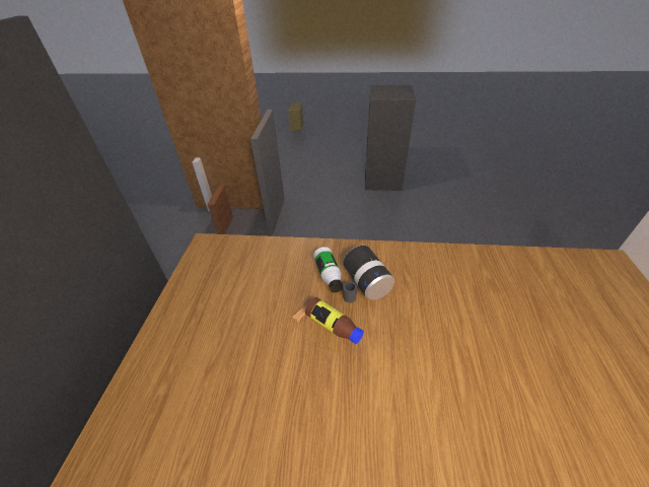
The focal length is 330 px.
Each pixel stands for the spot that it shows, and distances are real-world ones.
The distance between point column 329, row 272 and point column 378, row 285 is 11.5 cm.
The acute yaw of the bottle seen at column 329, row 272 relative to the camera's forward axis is 15°.
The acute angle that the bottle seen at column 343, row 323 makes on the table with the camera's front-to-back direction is 50°.
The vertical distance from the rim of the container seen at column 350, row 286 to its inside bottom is 3.5 cm.
